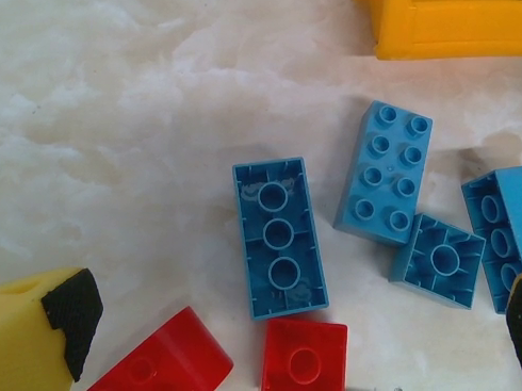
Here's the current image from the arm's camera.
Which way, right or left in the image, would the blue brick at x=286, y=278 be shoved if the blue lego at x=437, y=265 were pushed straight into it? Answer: Left.
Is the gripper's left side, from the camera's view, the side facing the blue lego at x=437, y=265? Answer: No.
